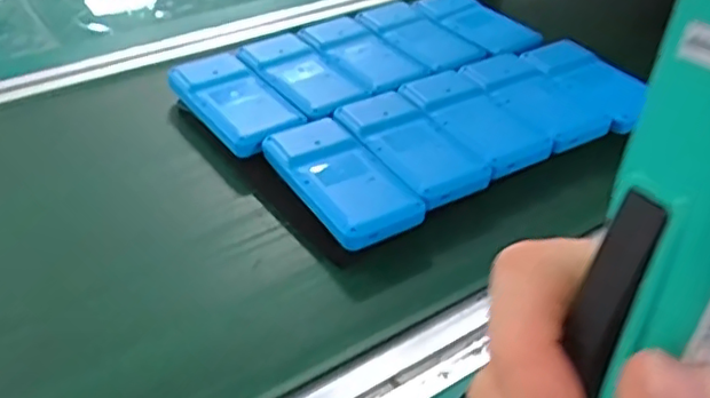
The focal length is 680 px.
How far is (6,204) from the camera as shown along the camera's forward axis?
568 mm

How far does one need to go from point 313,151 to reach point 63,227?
0.212 metres

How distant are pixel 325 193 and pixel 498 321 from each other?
1.194ft

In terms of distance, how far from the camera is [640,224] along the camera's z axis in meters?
0.121

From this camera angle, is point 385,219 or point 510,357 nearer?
point 510,357

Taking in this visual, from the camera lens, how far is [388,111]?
1.915 feet

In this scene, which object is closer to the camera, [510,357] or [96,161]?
[510,357]

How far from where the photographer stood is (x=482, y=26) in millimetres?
717

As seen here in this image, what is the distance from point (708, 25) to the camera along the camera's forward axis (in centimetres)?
10.8

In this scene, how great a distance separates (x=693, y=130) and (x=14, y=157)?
0.583 metres

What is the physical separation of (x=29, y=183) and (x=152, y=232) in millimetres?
145

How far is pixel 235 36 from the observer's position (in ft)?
2.188

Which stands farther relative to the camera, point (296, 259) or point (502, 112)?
point (502, 112)

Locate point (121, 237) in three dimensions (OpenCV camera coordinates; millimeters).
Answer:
(-178, 29, 517)

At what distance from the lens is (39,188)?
1.899 feet

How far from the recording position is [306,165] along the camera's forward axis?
0.521 meters

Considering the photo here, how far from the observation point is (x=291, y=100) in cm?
60.3

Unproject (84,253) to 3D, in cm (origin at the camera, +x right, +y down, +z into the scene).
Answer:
(-20.4, 4.1, 51.1)

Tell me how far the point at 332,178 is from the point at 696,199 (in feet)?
1.316

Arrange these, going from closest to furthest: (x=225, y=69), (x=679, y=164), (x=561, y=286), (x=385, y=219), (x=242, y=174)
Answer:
(x=679, y=164)
(x=561, y=286)
(x=385, y=219)
(x=242, y=174)
(x=225, y=69)

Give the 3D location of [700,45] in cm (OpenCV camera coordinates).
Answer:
(5.6, -2.5, 11.0)

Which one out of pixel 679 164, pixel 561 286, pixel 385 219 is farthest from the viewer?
pixel 385 219

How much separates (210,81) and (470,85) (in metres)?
0.239
